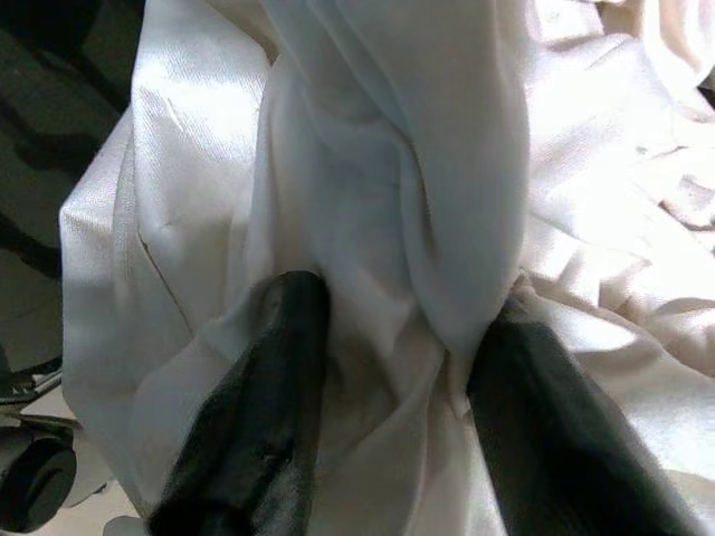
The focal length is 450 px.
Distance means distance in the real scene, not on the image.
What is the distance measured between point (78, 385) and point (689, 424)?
0.527ft

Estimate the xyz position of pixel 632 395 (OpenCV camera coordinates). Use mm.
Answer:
(56, 27, 89)

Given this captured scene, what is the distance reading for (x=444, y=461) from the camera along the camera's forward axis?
87 mm

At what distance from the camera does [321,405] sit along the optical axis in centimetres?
8.7

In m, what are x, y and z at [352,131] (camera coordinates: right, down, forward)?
(0.000, -0.025, 0.086)

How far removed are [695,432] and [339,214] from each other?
8.0 centimetres

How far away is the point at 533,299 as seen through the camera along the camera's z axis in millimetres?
94

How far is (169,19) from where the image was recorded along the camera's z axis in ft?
0.348

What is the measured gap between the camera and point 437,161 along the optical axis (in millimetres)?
73

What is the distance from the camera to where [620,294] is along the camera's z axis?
11.5cm

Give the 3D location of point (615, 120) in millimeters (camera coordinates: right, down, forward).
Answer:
(62, -34, 107)

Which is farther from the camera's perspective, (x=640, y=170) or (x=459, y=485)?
(x=640, y=170)

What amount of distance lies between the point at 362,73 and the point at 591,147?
0.193 feet

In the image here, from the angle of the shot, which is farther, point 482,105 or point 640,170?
point 640,170

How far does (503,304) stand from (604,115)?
0.192 feet

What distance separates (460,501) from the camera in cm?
8.6

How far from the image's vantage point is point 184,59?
10.7cm

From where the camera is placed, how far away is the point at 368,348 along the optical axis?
0.087 m

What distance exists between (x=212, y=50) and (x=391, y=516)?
107mm

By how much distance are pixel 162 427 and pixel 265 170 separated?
0.062 metres
